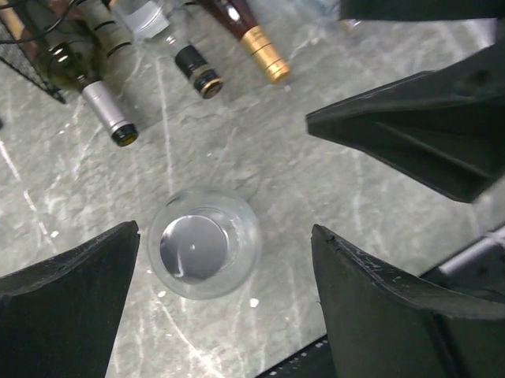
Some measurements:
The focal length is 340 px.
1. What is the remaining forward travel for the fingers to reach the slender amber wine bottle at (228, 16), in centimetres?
31.9
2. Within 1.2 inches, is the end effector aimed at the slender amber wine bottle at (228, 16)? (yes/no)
no
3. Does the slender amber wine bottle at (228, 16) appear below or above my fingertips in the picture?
above
